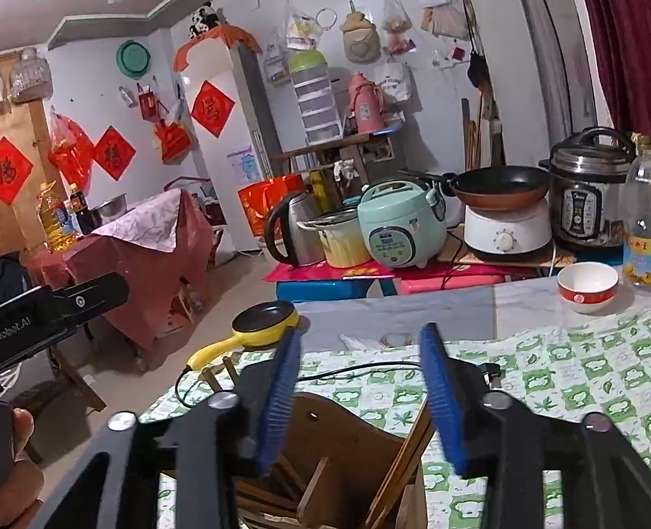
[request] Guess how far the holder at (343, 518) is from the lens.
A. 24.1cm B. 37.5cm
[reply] A. 24.1cm
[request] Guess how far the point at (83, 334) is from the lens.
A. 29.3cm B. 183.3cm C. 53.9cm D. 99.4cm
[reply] B. 183.3cm
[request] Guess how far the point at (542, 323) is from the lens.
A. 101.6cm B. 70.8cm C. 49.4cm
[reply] C. 49.4cm
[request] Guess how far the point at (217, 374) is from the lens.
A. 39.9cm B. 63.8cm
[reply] B. 63.8cm
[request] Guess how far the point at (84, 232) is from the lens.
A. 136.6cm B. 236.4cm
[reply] A. 136.6cm
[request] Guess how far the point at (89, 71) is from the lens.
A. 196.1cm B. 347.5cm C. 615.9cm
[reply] A. 196.1cm
